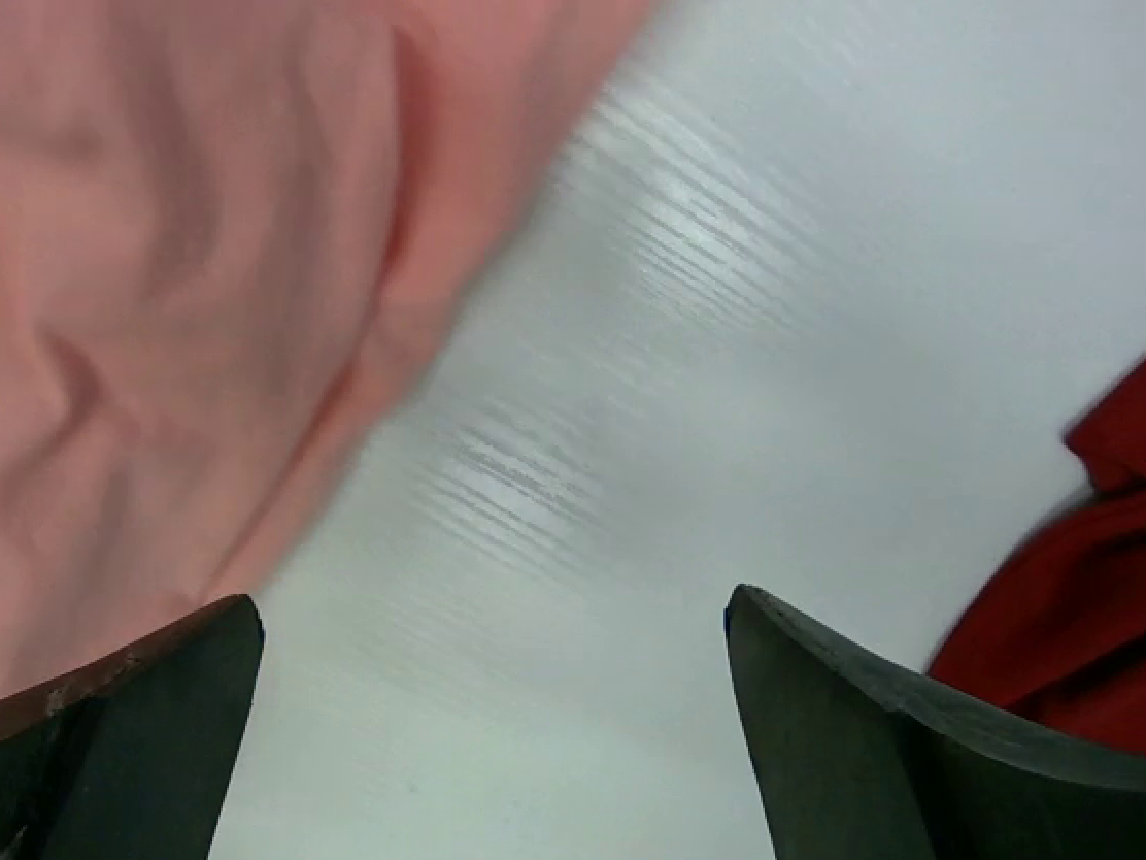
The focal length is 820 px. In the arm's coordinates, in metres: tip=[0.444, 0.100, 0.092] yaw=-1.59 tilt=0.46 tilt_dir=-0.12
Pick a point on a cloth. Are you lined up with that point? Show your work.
Cloth: pixel (172, 236)
Where the gripper would land: (489, 478)
Offset right in the picture ≈ -0.065 m
Offset up in the picture ≈ 0.061 m
Picture right, in the arm's axes = (cos(yaw), sin(yaw)) = (cos(-1.59), sin(-1.59)) = (-0.019, -1.000)
Picture up, in the arm's axes = (-sin(yaw), cos(yaw)) = (1.000, -0.019)
Move = offset right × picture right + offset up × picture up = -0.065 × (-0.019, -1.000) + 0.061 × (1.000, -0.019) = (0.062, 0.064) m
New position = tip + move = (0.444, 0.100) + (0.062, 0.064) = (0.506, 0.164) m
Length of the move = √(0.062² + 0.064²) = 0.089 m
Lined up (within 0.02 m)? 0.089 ≥ 0.02, so no
